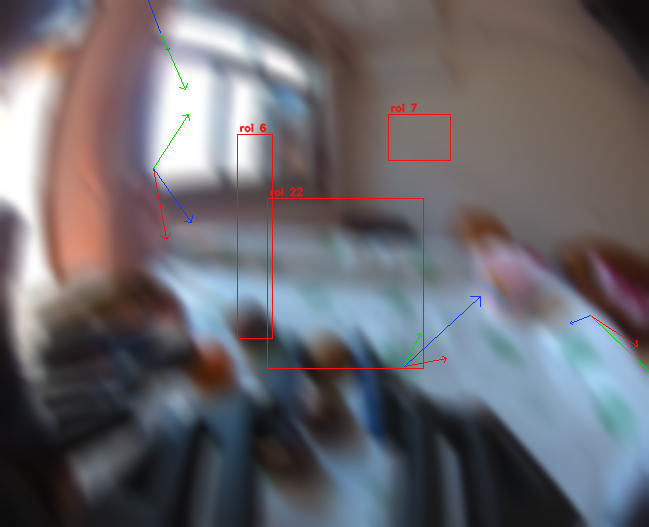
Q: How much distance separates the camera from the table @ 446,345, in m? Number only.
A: 0.257
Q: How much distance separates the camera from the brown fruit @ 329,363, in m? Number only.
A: 0.105
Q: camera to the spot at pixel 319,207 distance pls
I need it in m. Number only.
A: 2.391
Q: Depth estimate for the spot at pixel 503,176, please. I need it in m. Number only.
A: 1.760
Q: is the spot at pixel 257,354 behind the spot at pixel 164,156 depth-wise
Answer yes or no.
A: no
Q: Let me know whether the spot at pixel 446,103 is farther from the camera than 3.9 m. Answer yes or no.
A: no
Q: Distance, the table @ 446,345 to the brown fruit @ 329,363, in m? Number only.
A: 0.208
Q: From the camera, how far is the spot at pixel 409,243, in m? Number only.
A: 0.466
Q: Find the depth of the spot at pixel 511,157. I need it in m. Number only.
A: 1.652
